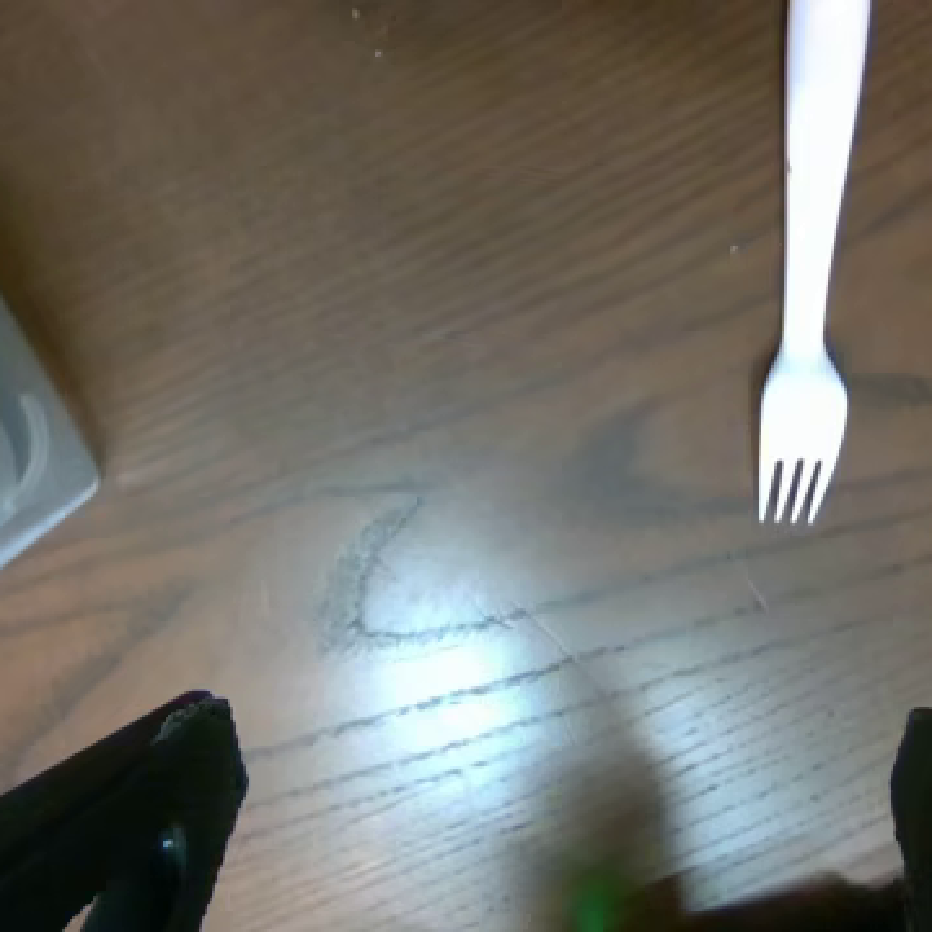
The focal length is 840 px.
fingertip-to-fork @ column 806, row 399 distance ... 18 cm.
